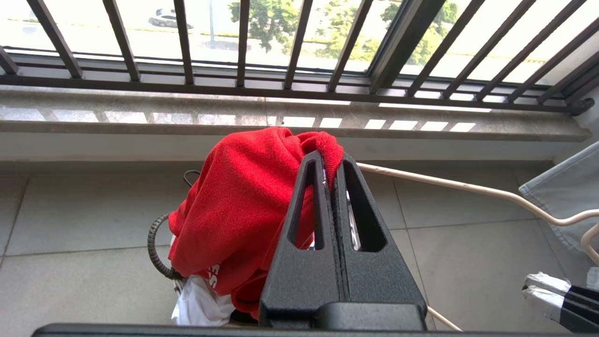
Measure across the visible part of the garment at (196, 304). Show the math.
Physical size ≈ 9.7 cm
Edges: (179, 297), (229, 317)
Size in pixels = √((229 - 179)² + (317 - 297)²) = 54 px
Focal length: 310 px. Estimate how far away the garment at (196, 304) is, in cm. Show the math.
Distance from the camera = focal length × physical size / size in pixels = 310 × 9.7 / 54 = 55.7 cm
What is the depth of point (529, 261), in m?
1.102
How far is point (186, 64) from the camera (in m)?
0.714
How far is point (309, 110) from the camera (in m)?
0.882
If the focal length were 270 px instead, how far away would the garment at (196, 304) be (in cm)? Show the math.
Distance from the camera = focal length × physical size / size in pixels = 270 × 9.7 / 54 = 48.5 cm
